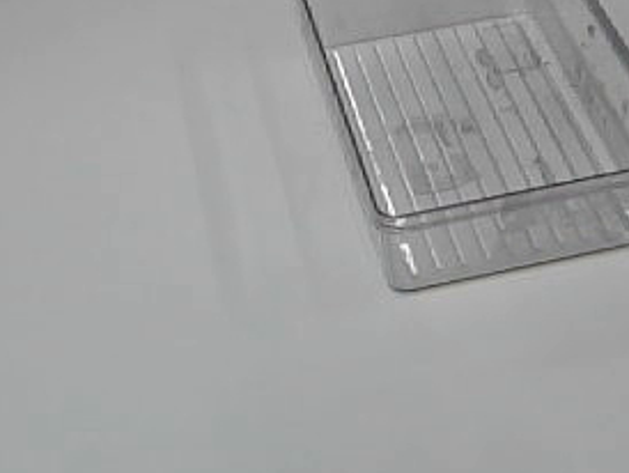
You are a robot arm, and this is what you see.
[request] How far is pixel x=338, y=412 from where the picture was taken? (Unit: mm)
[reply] Roughly 434 millimeters.
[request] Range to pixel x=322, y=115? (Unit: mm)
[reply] 558 millimeters, roughly.
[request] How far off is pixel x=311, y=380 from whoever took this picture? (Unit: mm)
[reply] 447 millimeters, roughly.
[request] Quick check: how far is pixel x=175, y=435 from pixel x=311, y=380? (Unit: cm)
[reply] Just about 5.6 centimeters.
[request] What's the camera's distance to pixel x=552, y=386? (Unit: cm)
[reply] That's 43.5 centimeters.
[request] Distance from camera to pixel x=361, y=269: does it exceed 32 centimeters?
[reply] Yes.
